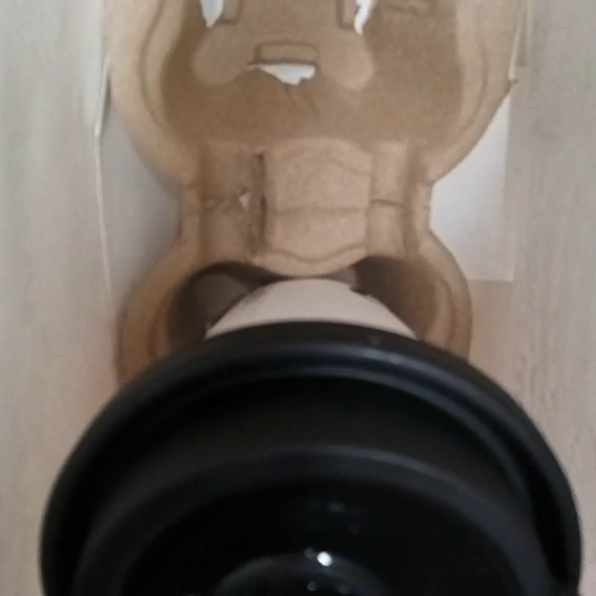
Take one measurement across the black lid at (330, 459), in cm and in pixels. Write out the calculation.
Actual span: about 6.9 cm
Edges: (68, 459), (555, 459)
Span in pixels = 555 - 68 = 487 px
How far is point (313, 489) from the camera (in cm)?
7.0
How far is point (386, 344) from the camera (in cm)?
8.0
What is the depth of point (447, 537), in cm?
7.3
